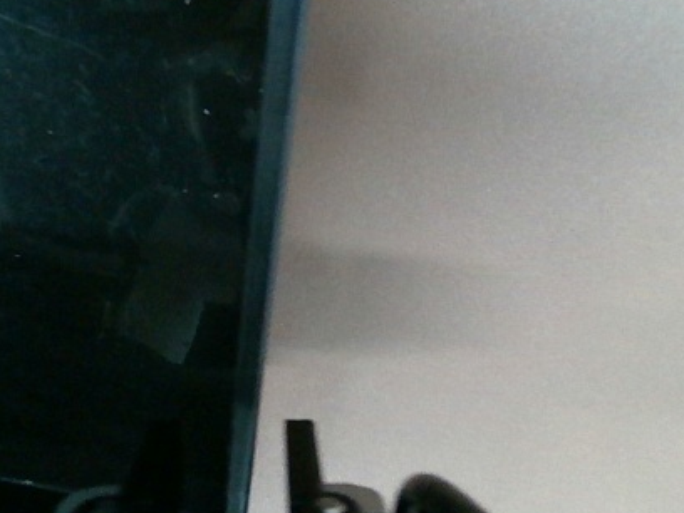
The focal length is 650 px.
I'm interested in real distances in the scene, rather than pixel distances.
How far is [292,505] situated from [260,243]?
0.162ft

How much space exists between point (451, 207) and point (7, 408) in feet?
0.561

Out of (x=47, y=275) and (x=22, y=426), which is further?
(x=22, y=426)

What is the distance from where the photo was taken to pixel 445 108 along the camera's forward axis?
17.7 centimetres

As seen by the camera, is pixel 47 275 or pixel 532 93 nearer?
pixel 532 93

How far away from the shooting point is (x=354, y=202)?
0.627 feet

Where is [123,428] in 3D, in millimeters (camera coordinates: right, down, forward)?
(-78, 61, 227)

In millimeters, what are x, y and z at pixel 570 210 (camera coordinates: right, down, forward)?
(64, -13, 190)

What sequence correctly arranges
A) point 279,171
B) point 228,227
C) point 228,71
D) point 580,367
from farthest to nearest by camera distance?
point 580,367 → point 228,227 → point 228,71 → point 279,171

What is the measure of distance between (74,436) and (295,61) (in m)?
0.184

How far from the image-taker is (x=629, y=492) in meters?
0.240

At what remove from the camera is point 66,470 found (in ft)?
0.776

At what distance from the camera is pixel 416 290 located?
204 millimetres

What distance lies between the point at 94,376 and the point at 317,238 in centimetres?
9.3

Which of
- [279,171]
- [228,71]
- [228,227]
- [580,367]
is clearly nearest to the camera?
[279,171]

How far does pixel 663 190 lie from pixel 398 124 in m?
0.074

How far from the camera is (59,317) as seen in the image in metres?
0.211

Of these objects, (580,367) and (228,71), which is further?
(580,367)

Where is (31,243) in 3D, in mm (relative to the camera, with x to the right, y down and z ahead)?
(-99, -4, 198)

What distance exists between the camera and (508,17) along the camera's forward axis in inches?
6.49

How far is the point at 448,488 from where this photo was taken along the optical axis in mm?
131

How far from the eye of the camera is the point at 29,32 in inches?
6.40

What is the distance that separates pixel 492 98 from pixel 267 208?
0.279 ft
